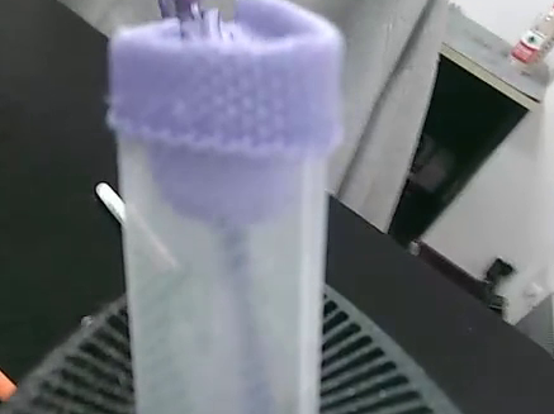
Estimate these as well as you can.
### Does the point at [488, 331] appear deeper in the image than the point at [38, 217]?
yes

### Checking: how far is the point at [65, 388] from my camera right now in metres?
It's about 0.089 metres away.

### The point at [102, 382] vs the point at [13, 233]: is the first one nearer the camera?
yes

